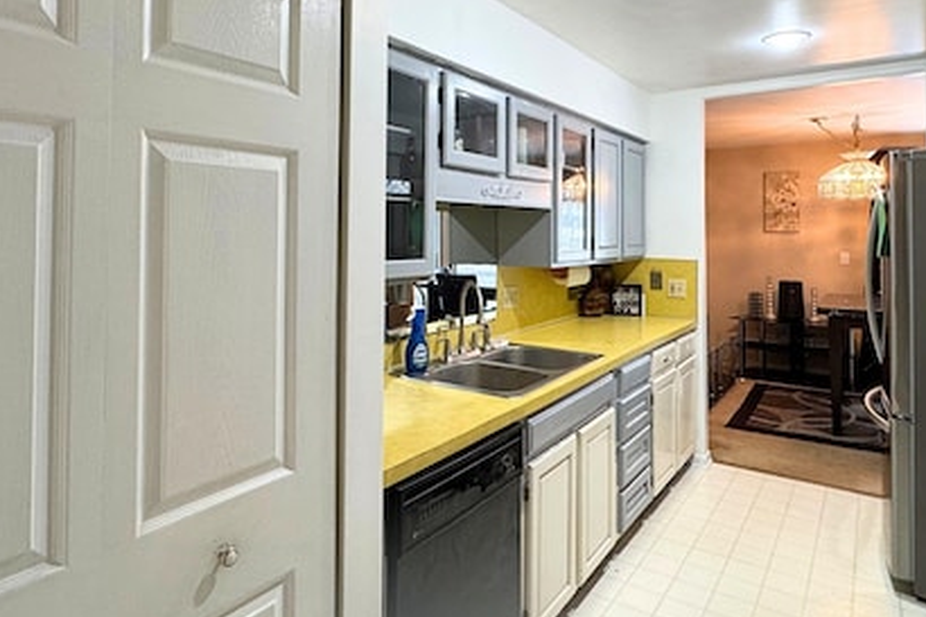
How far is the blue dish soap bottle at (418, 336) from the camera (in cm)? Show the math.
Edges: (417, 285), (416, 377)
True size ≈ 34.9 cm
Apparent size = sqrt((417 - 416)^2 + (377 - 285)^2) = 92 px
Focal length ≈ 620 px
Depth = focal length * true size / apparent size = 620 * 34.9 / 92 = 235.2 cm
